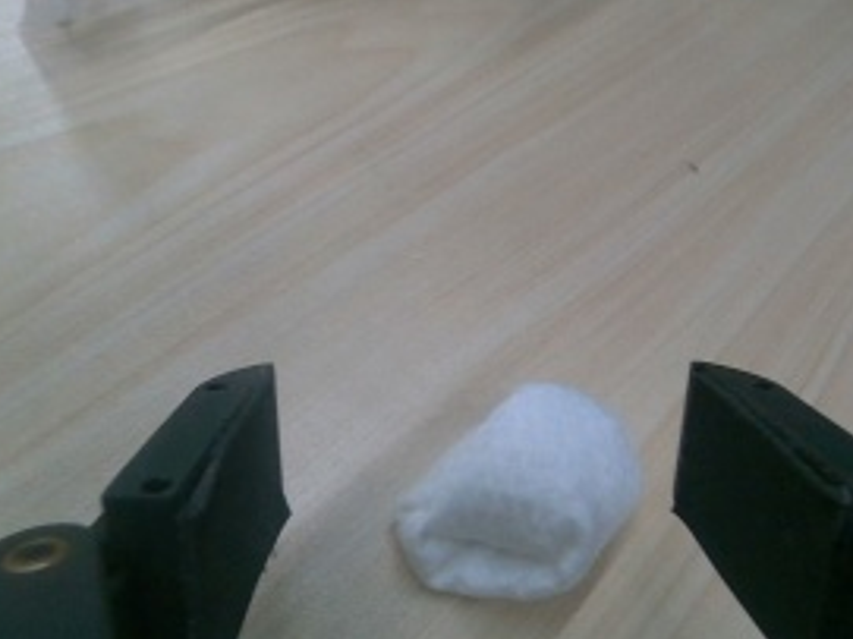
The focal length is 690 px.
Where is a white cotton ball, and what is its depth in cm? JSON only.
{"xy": [520, 505], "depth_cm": 12.6}
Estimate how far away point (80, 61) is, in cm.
18.7
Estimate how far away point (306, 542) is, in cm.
13.2
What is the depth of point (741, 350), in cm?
17.9
